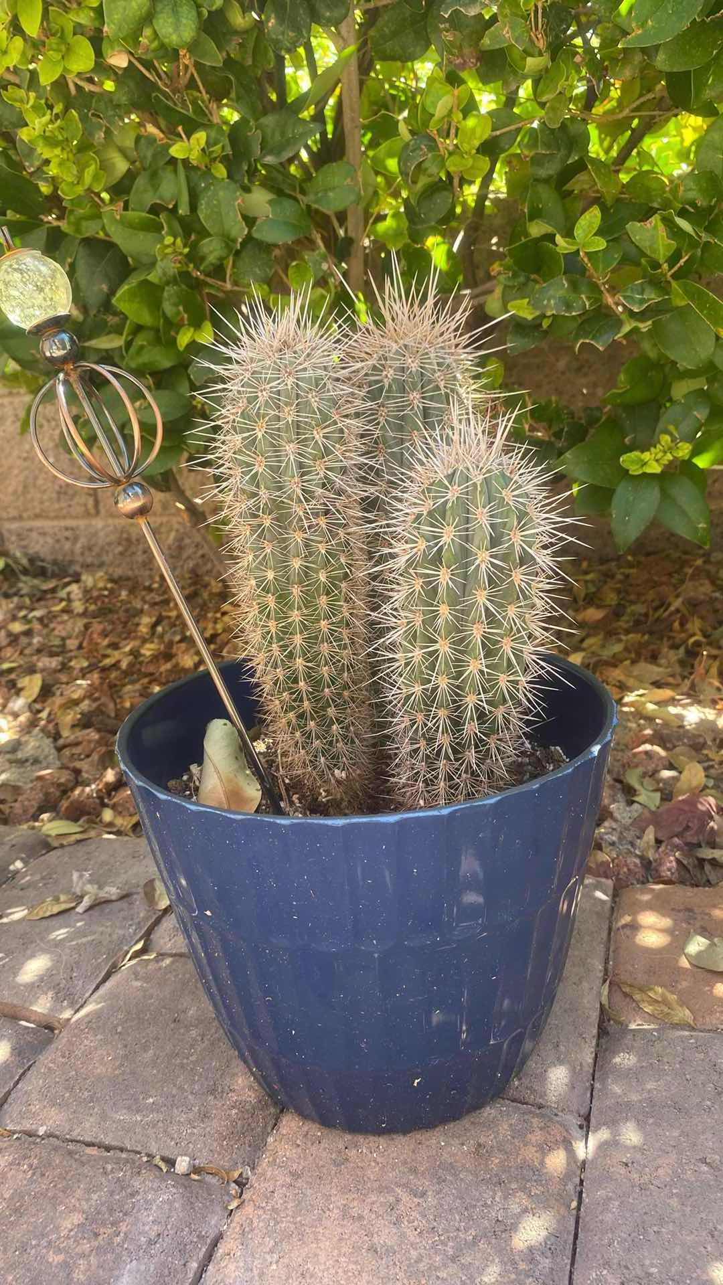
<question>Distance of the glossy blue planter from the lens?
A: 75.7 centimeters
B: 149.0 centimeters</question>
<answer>A: 75.7 centimeters</answer>
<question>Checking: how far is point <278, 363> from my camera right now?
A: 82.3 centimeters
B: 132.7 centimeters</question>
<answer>A: 82.3 centimeters</answer>
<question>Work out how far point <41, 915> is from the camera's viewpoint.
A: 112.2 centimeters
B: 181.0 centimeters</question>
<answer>A: 112.2 centimeters</answer>
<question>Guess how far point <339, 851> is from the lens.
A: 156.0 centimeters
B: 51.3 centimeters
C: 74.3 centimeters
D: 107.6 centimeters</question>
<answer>C: 74.3 centimeters</answer>
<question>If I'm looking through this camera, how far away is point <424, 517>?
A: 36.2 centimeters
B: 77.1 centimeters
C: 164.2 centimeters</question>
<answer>B: 77.1 centimeters</answer>
